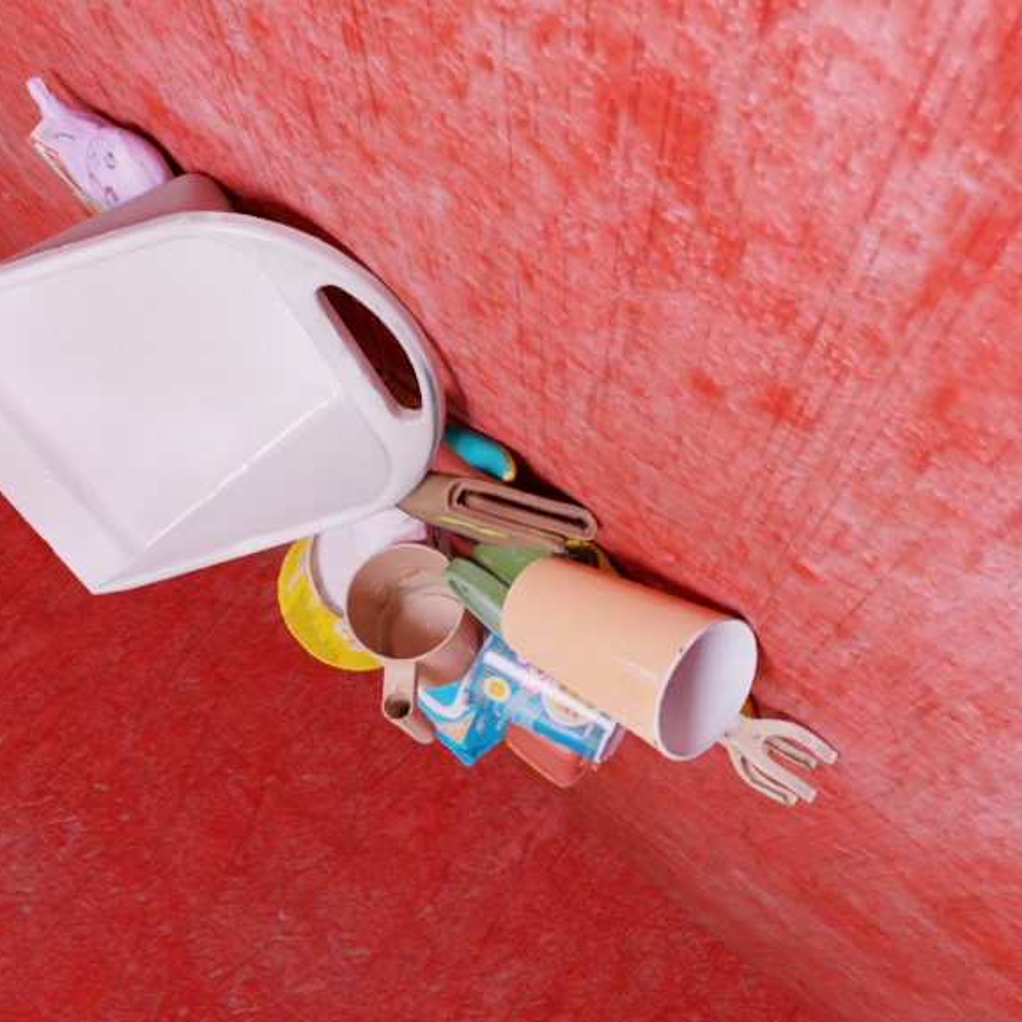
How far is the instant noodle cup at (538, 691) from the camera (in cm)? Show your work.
Edges: (475, 659), (609, 757)
Physical span: about 12.1 cm
Span in the image = sqrt((609 - 475)^2 + (757 - 659)^2) = 166 px
Focal length: about 1630 px
Depth = focal length * physical span / span in the image = 1630 * 12.1 / 166 = 118.8 cm
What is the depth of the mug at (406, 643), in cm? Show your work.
Edges: (365, 563), (435, 740)
Physical span: about 13.4 cm
Span in the image = sqrt((435 - 365)^2 + (740 - 563)^2) = 190 px
Depth = focal length * physical span / span in the image = 1630 * 13.4 / 190 = 115.0 cm
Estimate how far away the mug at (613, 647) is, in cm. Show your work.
Edges: (502, 613), (744, 704)
Physical span: about 13.6 cm
Span in the image = sqrt((744 - 502)^2 + (704 - 613)^2) = 259 px
Depth = focal length * physical span / span in the image = 1630 * 13.6 / 259 = 85.6 cm
